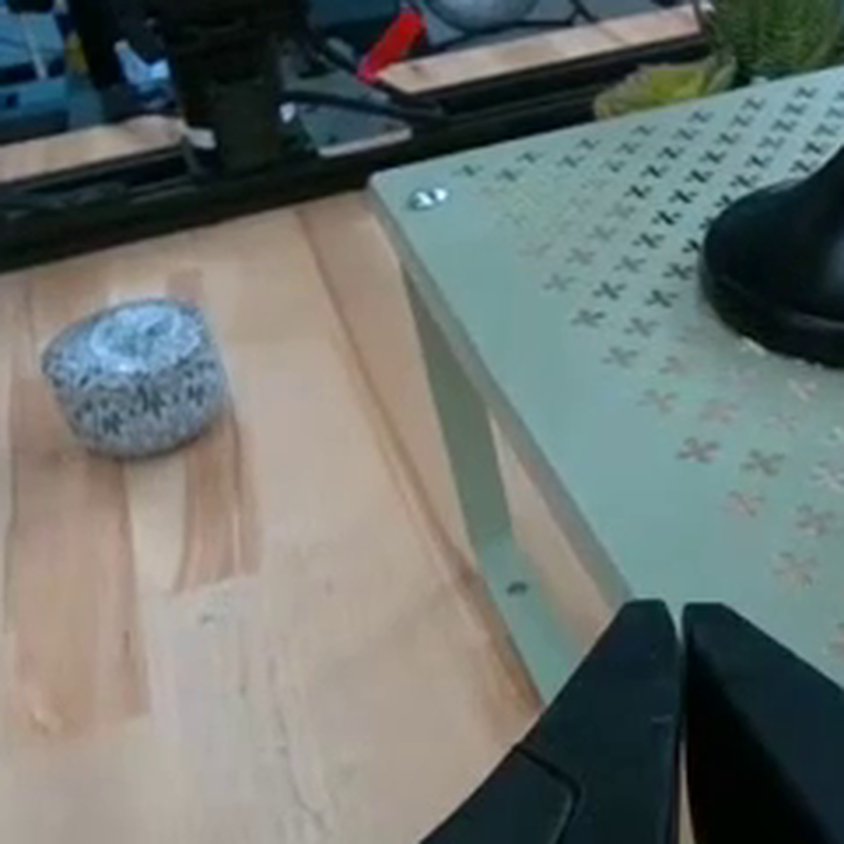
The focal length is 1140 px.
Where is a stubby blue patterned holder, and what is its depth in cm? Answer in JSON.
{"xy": [131, 365], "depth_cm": 41.5}
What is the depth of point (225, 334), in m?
0.504
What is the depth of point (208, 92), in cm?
57.1
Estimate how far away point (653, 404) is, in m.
0.203
